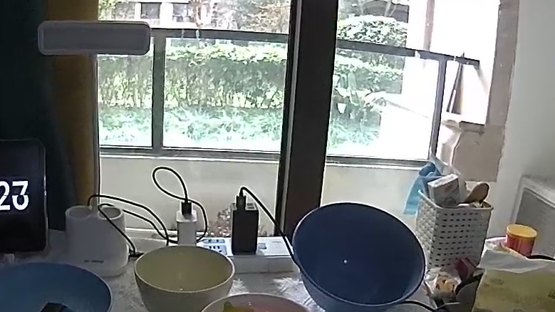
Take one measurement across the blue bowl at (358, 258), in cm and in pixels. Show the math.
Real size: about 15.2 cm
Opposite edges: (331, 204), (384, 309)
Size in the image = sqrt((384 - 331)^2 + (309 - 204)^2) = 118 px
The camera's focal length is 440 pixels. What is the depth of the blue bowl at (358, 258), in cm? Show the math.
Distance from the camera = focal length * real size / size in the image = 440 * 15.2 / 118 = 56.7 cm
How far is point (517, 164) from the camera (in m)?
2.179
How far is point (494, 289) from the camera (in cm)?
45.3
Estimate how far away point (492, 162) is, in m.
2.180
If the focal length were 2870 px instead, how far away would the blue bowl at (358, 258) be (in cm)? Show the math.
Distance from the camera = focal length * real size / size in the image = 2870 * 15.2 / 118 = 369.7 cm
